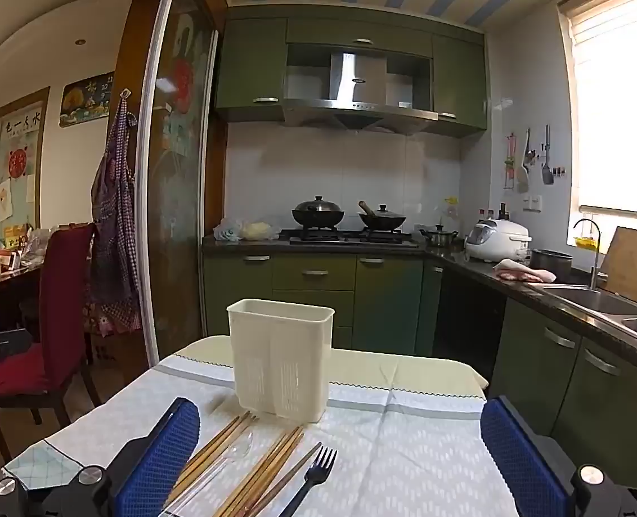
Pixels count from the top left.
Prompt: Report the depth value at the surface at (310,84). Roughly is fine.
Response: 92 inches.

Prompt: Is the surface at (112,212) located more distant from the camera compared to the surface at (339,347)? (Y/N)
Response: N.

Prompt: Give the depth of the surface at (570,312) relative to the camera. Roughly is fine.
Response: 30 inches.

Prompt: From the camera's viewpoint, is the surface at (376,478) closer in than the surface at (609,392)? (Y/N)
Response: Y.

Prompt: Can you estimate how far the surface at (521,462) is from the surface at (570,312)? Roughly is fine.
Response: 37 inches.

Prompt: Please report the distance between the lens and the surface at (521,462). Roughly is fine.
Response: 3 inches.

